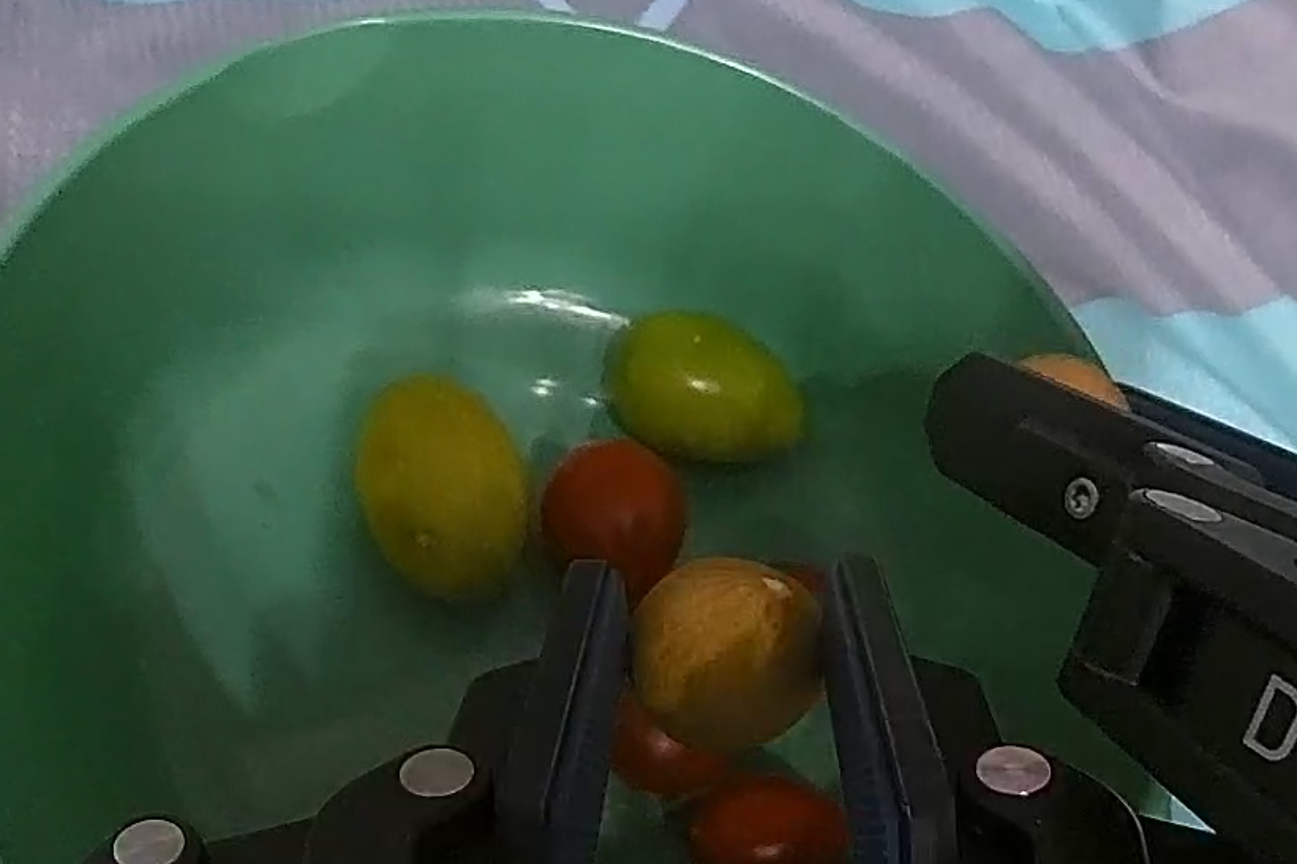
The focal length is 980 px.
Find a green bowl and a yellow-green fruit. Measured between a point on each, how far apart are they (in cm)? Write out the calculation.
Green bowl: at (146, 597), depth ≈ 15.7 cm
Yellow-green fruit: at (435, 469), depth ≈ 17.1 cm
Difference in the image plane ≈ 6.3 cm
Depth difference = 17.1 − 15.7 = 1.4 cm
Distance = √(difference in the image plane² + depth difference²) = √(6.3² + 1.4²) = 6.5 cm
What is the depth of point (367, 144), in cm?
18.6
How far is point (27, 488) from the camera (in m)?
0.124
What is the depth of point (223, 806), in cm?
14.3
